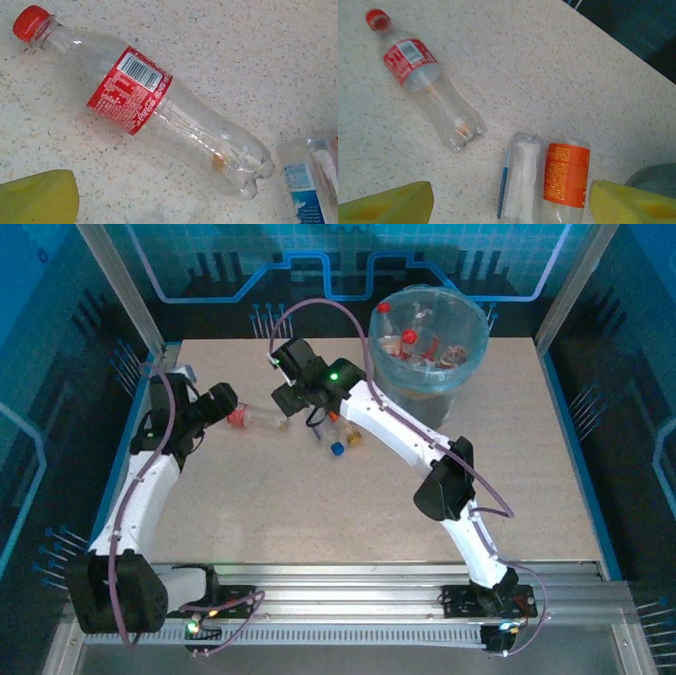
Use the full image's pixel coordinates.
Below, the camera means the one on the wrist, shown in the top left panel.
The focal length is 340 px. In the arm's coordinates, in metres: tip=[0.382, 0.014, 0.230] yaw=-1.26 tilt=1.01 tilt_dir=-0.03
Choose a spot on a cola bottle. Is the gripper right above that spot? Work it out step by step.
Cola bottle: at (159, 109)
Where the gripper would land: (80, 214)
Gap right in the picture ~ 0.040 m
Gap up in the picture ~ 0.074 m
Picture right, in the arm's axes = (cos(yaw), sin(yaw)) = (cos(-1.26), sin(-1.26)) = (0.306, -0.952)
Picture up, in the arm's axes = (-sin(yaw), cos(yaw)) = (0.952, 0.306)
Move = gap right * picture right + gap up * picture up = 0.040 * (0.306, -0.952) + 0.074 * (0.952, 0.306) = (0.083, -0.015) m
Target = tip + move = (0.382, 0.014) + (0.083, -0.015) = (0.465, -0.001) m
Distance to move = sqrt(0.083**2 + (-0.015)**2) = 0.084 m
Lined up (within 0.02 m)? 0.084 >= 0.02, so no
